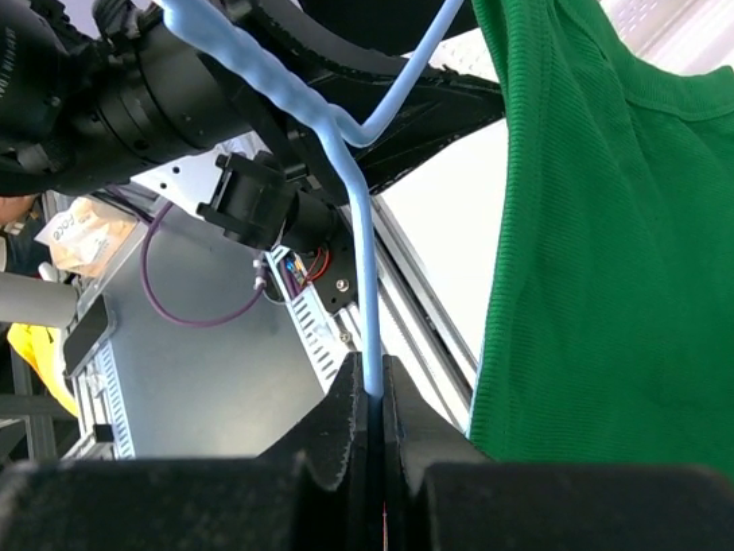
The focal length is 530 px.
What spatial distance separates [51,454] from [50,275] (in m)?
1.567

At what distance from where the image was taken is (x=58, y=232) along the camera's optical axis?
0.852 metres

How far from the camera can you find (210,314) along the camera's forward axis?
69.6 centimetres

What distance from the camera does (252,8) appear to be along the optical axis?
0.520 ft

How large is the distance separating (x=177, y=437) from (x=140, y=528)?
2.353 ft

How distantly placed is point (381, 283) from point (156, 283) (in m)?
0.409

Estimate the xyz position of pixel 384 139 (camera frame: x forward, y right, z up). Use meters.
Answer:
(0.222, 0.007, 0.057)

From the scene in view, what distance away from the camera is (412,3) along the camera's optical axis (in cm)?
24.7

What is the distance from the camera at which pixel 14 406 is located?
218.8cm

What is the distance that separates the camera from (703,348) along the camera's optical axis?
1.065ft

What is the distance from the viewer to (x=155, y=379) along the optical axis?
2.418 ft

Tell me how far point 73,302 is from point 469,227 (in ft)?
2.529

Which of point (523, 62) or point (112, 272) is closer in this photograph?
point (523, 62)

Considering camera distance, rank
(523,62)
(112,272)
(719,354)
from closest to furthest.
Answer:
1. (523,62)
2. (719,354)
3. (112,272)

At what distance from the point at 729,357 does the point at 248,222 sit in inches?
15.29

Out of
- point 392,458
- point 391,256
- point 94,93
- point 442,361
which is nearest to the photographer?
point 392,458

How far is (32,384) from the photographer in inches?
94.45

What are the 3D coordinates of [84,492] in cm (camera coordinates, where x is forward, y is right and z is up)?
(3.3, -1.8, -1.4)

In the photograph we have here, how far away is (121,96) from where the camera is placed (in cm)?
21.4

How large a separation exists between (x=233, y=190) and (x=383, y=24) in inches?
10.35

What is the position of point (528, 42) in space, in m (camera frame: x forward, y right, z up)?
(0.172, 0.053, 0.076)

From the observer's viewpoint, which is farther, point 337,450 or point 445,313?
point 445,313
